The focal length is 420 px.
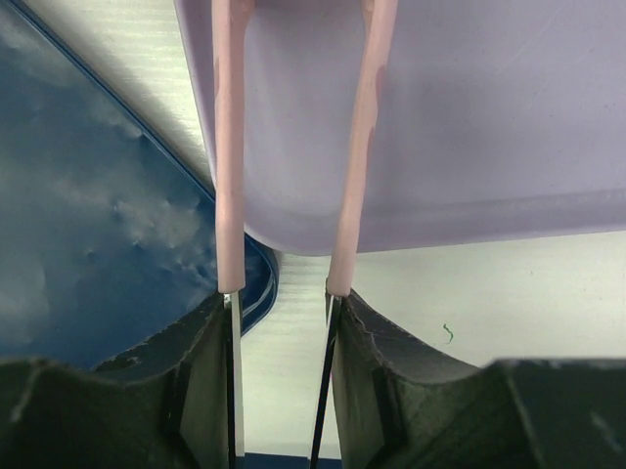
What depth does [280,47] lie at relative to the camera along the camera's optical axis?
137 millimetres

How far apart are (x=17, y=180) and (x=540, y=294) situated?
21.5 centimetres

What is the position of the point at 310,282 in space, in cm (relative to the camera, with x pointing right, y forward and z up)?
(-0.1, 17.8, -2.0)

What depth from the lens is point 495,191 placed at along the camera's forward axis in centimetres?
15.8

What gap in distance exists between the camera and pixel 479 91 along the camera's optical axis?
0.143 metres

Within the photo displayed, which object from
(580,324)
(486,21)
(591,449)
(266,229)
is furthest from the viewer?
(580,324)

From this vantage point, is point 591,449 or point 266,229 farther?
point 266,229

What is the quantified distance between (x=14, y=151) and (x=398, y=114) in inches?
5.60

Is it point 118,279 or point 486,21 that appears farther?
point 118,279

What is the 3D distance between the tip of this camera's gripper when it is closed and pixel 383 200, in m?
0.049

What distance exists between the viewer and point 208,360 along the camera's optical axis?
8.4cm

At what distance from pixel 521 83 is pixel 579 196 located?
0.048m

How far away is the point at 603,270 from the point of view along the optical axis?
174 mm

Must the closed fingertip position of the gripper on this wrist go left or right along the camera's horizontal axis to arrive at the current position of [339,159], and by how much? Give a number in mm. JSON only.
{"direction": "right", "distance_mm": 20}

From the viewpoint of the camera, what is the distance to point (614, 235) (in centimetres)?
16.7

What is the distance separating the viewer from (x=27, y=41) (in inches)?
5.34

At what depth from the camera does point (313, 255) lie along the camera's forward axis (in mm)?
165

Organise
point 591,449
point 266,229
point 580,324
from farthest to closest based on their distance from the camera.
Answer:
point 580,324
point 266,229
point 591,449

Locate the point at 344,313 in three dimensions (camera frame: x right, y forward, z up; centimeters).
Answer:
(0.8, 10.7, -2.0)

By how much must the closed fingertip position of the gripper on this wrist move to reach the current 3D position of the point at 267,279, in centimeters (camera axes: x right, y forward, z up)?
(-0.8, 2.5, -0.1)

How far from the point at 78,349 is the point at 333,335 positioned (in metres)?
0.138

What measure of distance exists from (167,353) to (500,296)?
0.477ft

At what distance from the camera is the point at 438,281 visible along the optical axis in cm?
17.7

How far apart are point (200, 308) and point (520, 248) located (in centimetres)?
12.7

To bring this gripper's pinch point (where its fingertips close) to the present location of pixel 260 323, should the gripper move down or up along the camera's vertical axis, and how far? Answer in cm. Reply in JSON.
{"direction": "down", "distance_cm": 2.3}

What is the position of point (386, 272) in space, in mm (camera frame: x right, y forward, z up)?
(30, 175, -15)
